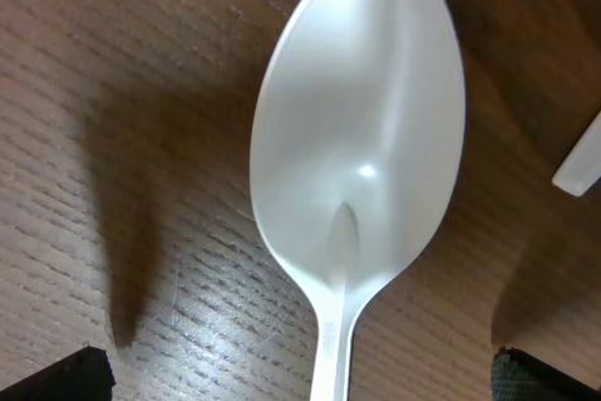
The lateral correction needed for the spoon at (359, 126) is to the right.
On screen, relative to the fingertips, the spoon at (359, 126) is higher.
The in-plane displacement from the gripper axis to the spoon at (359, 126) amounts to 1.3 cm right and 5.5 cm up.
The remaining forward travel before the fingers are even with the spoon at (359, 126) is 0.9 cm.
